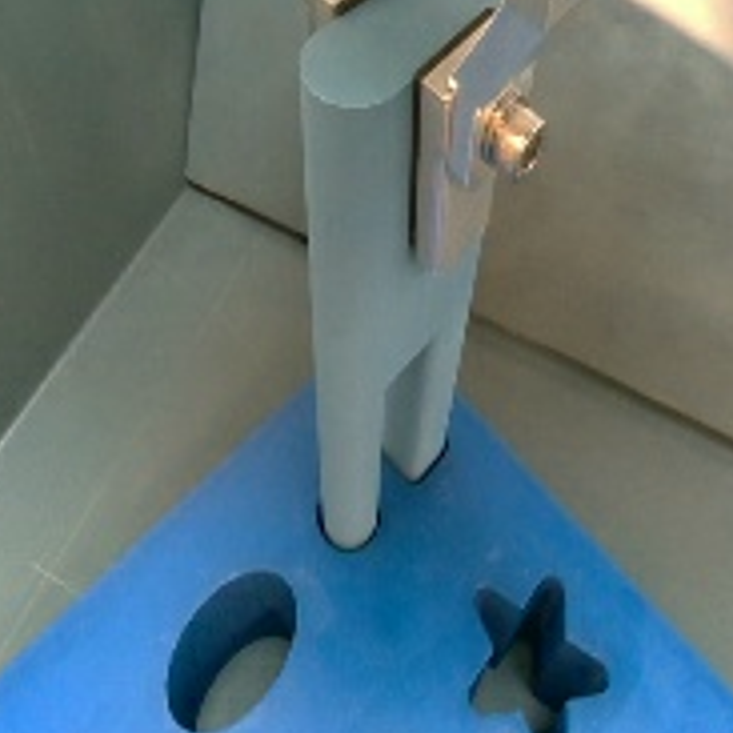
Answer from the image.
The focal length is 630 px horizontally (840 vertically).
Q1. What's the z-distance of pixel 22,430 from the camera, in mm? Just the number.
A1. 298

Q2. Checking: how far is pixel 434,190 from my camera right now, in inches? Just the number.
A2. 5

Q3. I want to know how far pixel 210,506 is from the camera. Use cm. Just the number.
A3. 23

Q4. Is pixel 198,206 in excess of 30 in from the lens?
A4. No

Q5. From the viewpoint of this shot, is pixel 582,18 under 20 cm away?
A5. No

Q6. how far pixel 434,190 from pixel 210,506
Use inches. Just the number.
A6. 5

